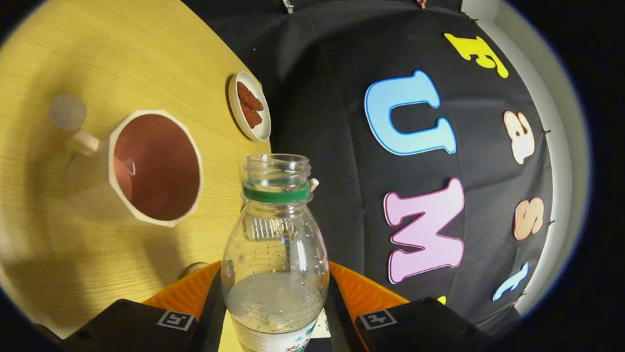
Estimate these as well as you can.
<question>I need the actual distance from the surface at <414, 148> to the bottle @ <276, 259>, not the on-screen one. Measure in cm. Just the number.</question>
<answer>66.2</answer>
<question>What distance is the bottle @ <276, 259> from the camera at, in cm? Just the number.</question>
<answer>9.2</answer>
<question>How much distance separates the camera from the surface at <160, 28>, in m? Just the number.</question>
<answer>0.238</answer>
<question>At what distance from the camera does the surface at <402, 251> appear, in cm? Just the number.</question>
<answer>61.8</answer>
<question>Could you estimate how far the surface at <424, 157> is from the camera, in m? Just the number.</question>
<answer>0.630</answer>
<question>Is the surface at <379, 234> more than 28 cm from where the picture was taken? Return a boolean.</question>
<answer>true</answer>
